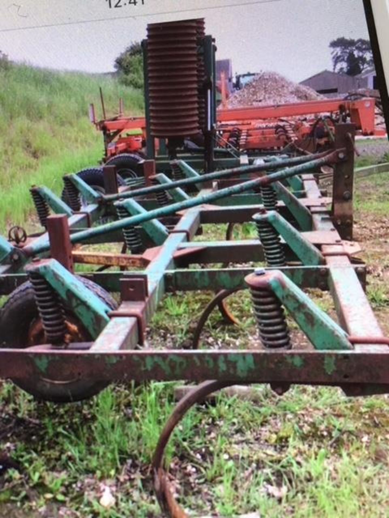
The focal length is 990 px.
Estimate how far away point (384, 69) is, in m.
3.782
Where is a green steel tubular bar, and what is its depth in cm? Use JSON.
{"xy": [186, 205], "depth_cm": 478.5}
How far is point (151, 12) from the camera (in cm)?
406.0
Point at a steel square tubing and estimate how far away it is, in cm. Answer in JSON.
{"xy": [345, 283], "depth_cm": 407.0}
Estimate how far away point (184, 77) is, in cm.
666.7
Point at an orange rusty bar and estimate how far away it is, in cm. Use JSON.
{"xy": [110, 259], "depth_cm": 471.3}
